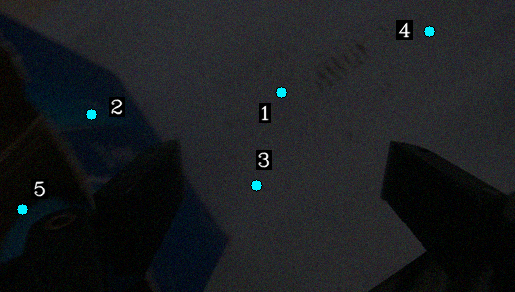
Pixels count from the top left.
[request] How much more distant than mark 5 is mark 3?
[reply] 3.8 in behind.
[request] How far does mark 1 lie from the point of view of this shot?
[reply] Roughly 12.3 in from the viewpoint.
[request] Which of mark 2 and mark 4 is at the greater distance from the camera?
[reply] Mark 4 is the farther one.
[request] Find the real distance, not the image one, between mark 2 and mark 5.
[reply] Estimated: 4.0 in.
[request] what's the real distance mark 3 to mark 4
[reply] Roughly 10.7 in in a straight line.
